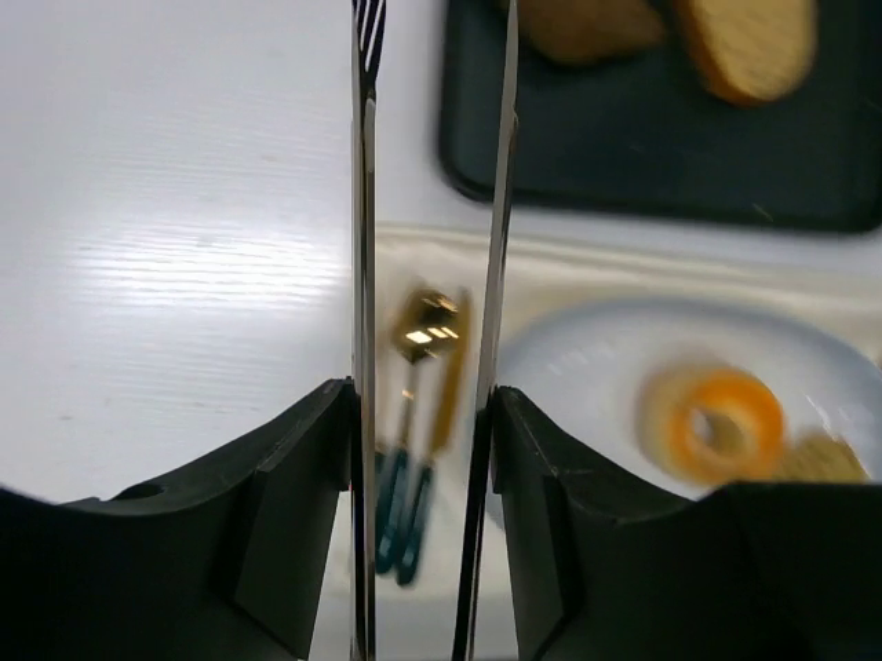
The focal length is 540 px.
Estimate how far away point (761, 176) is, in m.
0.38
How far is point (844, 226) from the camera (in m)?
0.38
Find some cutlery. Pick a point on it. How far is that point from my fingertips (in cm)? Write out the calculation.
Where the fingertips would meet: at (418, 396), depth ≈ 14.9 cm
Cutlery: at (411, 530), depth ≈ 34.9 cm
Ahead = object depth - fingertip depth = 34.9 - 14.9 = 20.0 cm
Right of the fingertips ≈ -1.3 cm
Down from the fingertips ≈ 11.0 cm
Distance = sqrt(ahead^2 + right^2 + down^2) = sqrt(20.0^2 + (-1.3)^2 + 11.0^2) = 22.9 cm
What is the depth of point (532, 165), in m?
0.35
